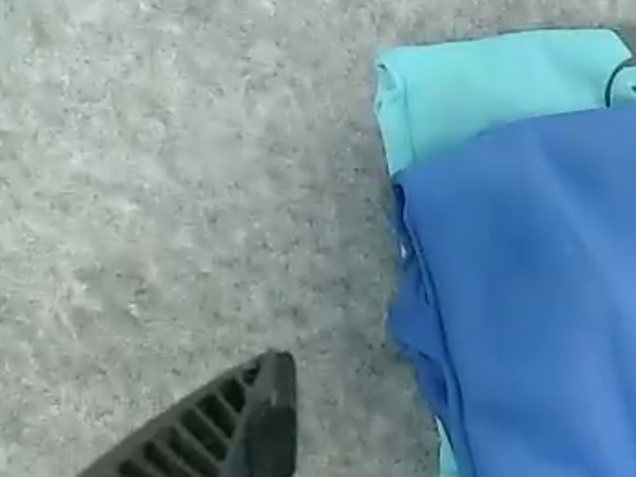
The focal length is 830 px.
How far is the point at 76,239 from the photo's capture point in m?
0.268

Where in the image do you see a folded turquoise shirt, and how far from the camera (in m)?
(527, 76), 0.272 m

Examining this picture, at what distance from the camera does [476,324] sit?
0.216 metres

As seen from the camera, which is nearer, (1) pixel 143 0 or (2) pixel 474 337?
(2) pixel 474 337

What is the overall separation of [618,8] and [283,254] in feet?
0.519

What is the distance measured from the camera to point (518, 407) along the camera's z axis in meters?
0.221

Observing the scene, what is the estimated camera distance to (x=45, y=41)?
0.898 feet

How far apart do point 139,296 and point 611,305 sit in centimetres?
14.4

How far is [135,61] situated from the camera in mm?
277

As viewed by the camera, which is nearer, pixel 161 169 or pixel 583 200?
pixel 583 200

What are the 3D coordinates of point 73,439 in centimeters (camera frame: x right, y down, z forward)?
(-7.5, 6.2, 26.1)

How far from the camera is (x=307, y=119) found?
0.285 m

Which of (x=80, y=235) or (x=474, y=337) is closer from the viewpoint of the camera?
(x=474, y=337)

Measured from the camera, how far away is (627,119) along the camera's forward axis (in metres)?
0.260

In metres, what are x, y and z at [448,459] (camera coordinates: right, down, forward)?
(0.043, 0.073, 0.274)

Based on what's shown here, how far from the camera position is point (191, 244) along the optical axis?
0.897ft

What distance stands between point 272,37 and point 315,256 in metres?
0.076

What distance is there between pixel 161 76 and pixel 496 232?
0.125 meters
